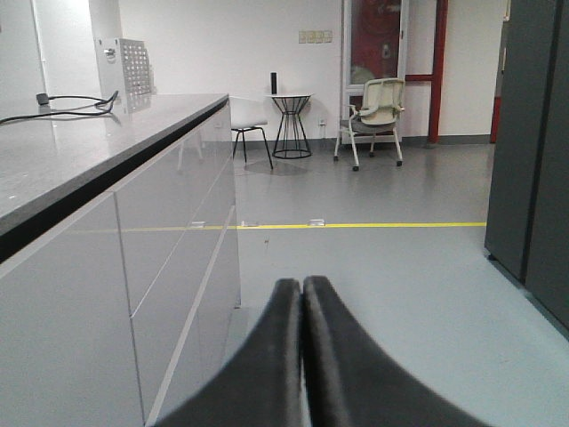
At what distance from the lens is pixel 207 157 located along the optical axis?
1.25 m

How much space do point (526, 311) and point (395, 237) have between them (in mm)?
942

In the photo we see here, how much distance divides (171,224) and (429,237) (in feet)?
7.28

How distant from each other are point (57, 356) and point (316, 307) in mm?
441

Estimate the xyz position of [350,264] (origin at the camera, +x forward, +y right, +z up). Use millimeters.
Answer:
(2391, 411, -383)

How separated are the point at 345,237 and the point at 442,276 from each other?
675mm

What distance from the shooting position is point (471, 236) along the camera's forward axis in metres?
2.74

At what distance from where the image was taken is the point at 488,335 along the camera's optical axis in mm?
1755

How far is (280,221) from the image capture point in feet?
10.12

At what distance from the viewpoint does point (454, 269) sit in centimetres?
229.8

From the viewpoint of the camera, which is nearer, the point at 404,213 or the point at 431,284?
the point at 431,284

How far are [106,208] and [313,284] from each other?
51.7cm

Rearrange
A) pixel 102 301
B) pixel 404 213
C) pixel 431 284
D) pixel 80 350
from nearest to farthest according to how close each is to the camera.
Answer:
pixel 80 350
pixel 102 301
pixel 431 284
pixel 404 213

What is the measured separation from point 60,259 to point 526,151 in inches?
80.35

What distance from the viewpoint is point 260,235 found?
2.85m

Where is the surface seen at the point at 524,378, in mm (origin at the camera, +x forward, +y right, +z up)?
(1516, 852, -631)

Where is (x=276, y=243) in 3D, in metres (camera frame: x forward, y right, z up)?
(2.702, 0.006, -0.302)

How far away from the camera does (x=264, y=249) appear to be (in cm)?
261.5

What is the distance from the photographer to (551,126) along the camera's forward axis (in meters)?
1.78

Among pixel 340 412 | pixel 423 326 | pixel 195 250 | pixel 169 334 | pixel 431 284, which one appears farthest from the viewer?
pixel 431 284

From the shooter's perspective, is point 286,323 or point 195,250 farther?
point 195,250

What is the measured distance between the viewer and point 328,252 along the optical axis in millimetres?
2558

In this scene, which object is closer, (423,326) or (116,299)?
(116,299)
